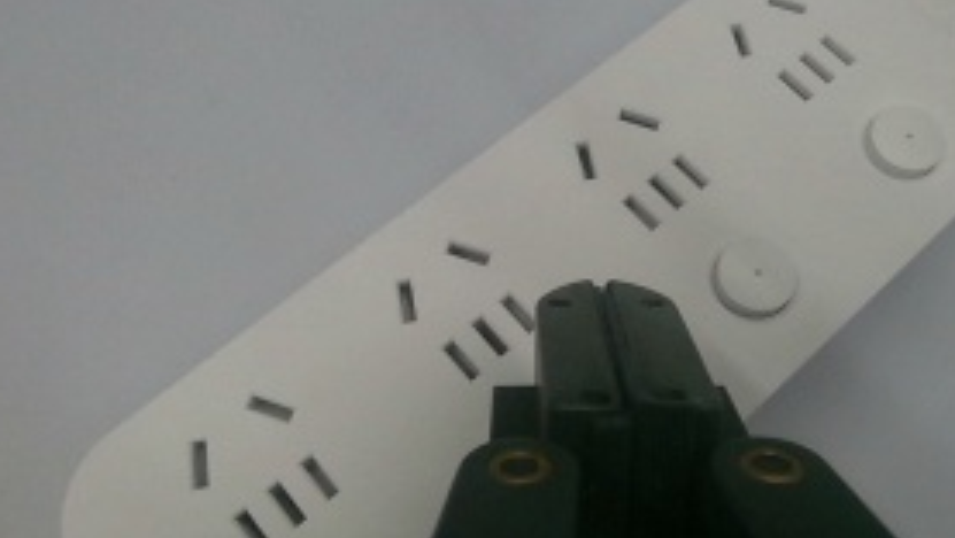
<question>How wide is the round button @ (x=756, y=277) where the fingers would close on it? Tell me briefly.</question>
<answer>About 0.015 meters, judging by the image.</answer>
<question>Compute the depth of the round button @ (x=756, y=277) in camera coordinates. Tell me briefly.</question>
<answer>That's 0.129 meters.</answer>
